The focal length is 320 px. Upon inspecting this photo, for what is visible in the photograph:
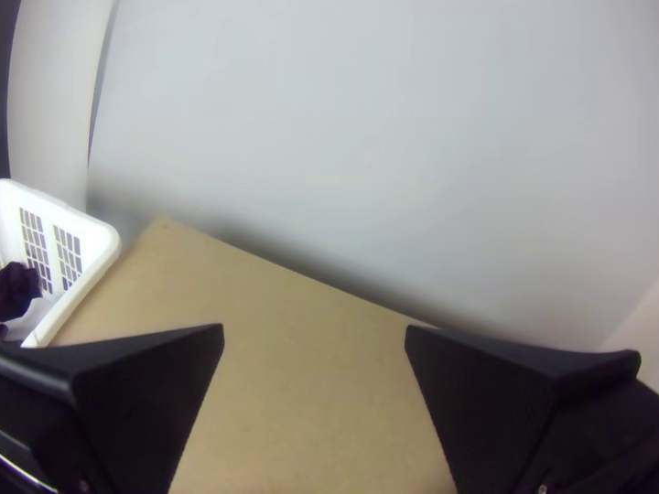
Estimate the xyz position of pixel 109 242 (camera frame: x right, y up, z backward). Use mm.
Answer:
(-326, 8, -387)

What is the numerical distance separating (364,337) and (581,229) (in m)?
0.65

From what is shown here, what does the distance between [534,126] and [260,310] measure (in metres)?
0.65

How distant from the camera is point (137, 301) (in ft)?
1.19

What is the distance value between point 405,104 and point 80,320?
64.7 cm

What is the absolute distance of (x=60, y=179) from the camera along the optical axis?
742 mm

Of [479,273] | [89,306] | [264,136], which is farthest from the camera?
[479,273]

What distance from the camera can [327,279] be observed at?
0.80m

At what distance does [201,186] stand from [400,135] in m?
0.47

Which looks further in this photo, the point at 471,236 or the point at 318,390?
the point at 471,236

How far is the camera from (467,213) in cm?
66.1

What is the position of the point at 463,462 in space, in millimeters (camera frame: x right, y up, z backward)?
(37, -57, -64)

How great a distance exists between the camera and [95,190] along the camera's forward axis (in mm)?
746

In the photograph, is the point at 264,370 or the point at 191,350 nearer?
the point at 191,350

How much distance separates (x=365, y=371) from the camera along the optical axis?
0.44 m

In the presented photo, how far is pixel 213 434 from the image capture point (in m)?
0.28

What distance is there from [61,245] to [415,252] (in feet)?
2.48

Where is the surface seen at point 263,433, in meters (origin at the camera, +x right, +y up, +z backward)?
(-0.072, -0.208, -0.303)

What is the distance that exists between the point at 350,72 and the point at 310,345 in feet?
1.62

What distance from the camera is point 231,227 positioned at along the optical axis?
2.482 feet

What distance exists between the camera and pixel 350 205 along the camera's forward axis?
0.69 metres

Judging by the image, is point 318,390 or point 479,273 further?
point 479,273

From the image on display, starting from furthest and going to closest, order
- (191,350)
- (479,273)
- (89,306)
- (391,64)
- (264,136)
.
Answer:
1. (479,273)
2. (264,136)
3. (391,64)
4. (89,306)
5. (191,350)
